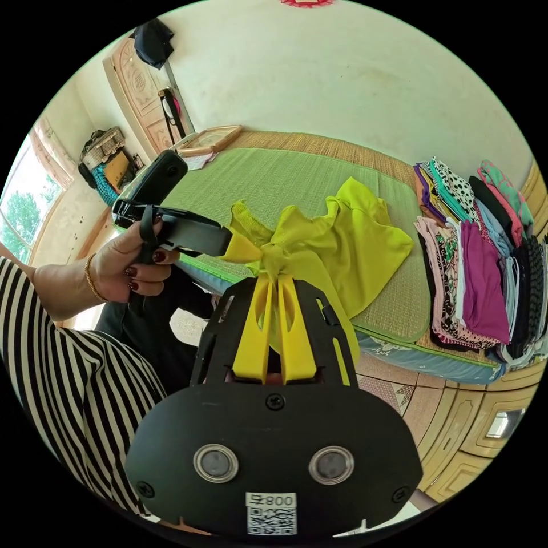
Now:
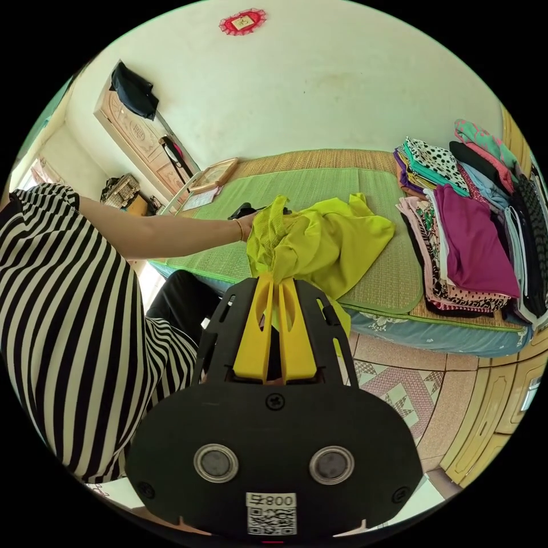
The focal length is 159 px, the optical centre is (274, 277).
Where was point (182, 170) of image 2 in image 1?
[174, 128]
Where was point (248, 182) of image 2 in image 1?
[250, 155]
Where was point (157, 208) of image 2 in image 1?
[138, 168]
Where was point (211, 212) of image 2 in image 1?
[199, 180]
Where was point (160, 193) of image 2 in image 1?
[144, 152]
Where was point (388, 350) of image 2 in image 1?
[366, 360]
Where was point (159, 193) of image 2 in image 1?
[143, 152]
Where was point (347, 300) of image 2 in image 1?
[361, 322]
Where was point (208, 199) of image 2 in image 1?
[198, 164]
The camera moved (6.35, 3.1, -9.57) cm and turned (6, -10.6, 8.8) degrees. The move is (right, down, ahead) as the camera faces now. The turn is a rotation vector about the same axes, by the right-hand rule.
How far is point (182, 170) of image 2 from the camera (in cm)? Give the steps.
Match in image 1: (174, 128)
Lens distortion: too large to triangulate
Depth ≈ 97.5 cm
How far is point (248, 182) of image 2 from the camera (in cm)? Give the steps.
Match in image 1: (250, 155)
Lens distortion: too large to triangulate
Depth ≈ 71.0 cm
